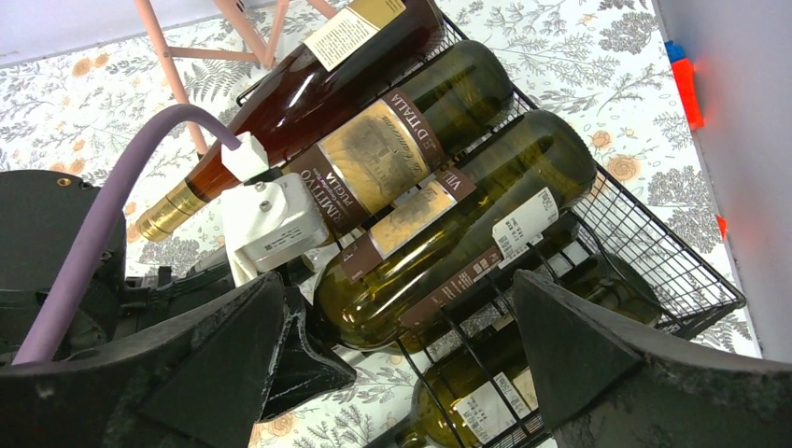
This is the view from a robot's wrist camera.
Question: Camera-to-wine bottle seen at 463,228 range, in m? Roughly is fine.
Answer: 0.26 metres or so.

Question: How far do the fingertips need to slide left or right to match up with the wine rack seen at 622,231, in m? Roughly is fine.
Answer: 0.22 metres right to line up with the wine rack seen at 622,231.

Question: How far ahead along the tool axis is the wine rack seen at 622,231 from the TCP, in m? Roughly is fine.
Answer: Looks like 0.17 metres.

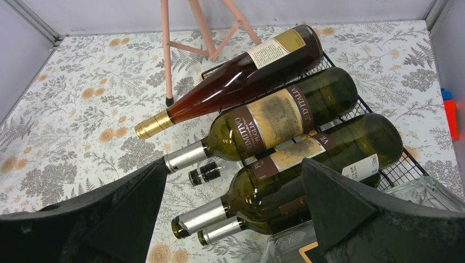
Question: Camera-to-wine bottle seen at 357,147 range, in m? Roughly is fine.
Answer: 0.27 metres or so.

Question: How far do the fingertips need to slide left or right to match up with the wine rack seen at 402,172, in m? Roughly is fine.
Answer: 0.30 metres right to line up with the wine rack seen at 402,172.

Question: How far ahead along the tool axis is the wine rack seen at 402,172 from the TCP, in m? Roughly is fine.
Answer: Looks like 0.13 metres.

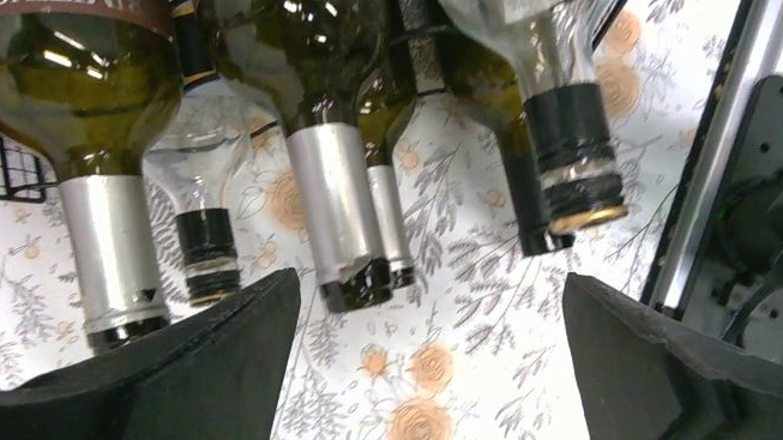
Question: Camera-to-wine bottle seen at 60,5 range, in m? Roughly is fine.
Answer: 0.18 metres or so.

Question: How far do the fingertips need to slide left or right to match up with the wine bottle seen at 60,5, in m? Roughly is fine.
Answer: 0.13 metres left to line up with the wine bottle seen at 60,5.

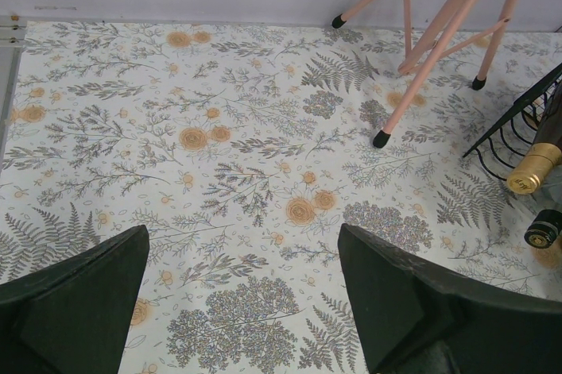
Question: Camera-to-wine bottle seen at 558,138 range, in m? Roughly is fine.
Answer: 0.38 metres or so.

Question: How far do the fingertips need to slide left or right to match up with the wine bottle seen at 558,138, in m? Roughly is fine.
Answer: 0.35 metres right to line up with the wine bottle seen at 558,138.

